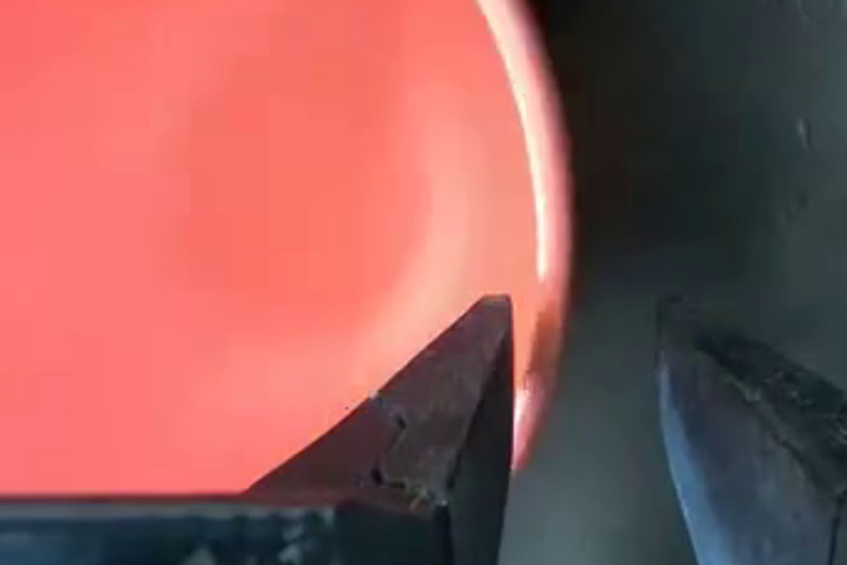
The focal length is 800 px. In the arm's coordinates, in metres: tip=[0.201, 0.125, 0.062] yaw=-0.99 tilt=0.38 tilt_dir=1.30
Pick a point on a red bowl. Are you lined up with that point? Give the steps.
Red bowl: at (141, 169)
Going straight down, the gripper lands at: (638, 258)
Error right in the image ≈ -0.109 m
Error up in the image ≈ 0.019 m
Image right, in the arm's axes = (cos(yaw), sin(yaw)) = (cos(-0.99), sin(-0.99)) = (0.549, -0.836)
Image up, in the arm's axes = (-sin(yaw), cos(yaw)) = (0.836, 0.549)
Move = error right × image right + error up × image up = -0.109 × (0.549, -0.836) + 0.019 × (0.836, 0.549) = (-0.044, 0.102) m
New position = tip + move = (0.201, 0.125) + (-0.044, 0.102) = (0.157, 0.227) m
Distance to move = √((-0.044)² + 0.102²) = 0.111 m
Lined up (within 0.02 m)? 0.111 ≥ 0.02, so no
